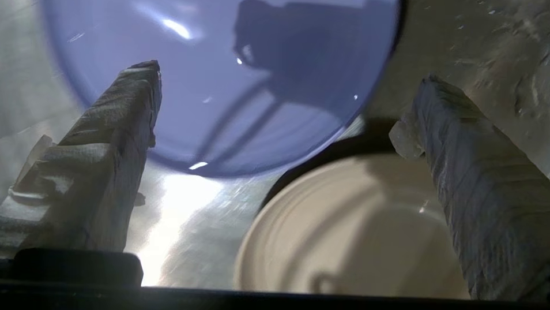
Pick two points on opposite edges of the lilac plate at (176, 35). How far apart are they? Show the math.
True size ≈ 19.5 cm
Endpoints: (49, 35), (394, 35)
Apparent size = 394 − 49 = 345 px
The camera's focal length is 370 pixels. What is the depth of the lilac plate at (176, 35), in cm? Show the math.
Depth = focal length × true size ÷ apparent size = 370 × 19.5 ÷ 345 = 20.9 cm
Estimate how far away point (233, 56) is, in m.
0.212
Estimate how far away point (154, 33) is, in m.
0.215
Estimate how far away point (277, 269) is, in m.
0.252
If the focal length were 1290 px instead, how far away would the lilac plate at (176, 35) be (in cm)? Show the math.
Depth = focal length × true size ÷ apparent size = 1290 × 19.5 ÷ 345 = 72.9 cm
